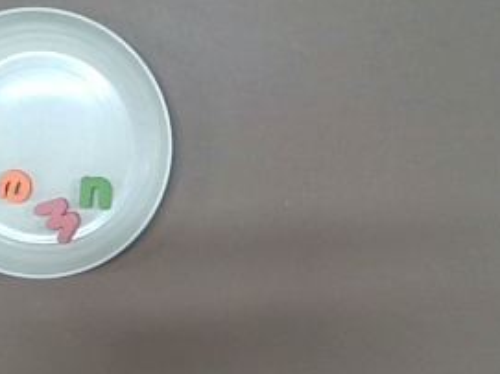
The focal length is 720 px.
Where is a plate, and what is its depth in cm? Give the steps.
Pixel: (35, 120)
Edges: (36, 8), (36, 277)
Apparent size = 277 - 8 = 269 px
True size: about 19.8 cm
Distance from the camera = focal length * true size / apparent size = 720 * 19.8 / 269 = 53.0 cm
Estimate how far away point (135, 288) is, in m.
0.559
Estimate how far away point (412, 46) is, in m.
0.532
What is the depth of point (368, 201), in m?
0.547
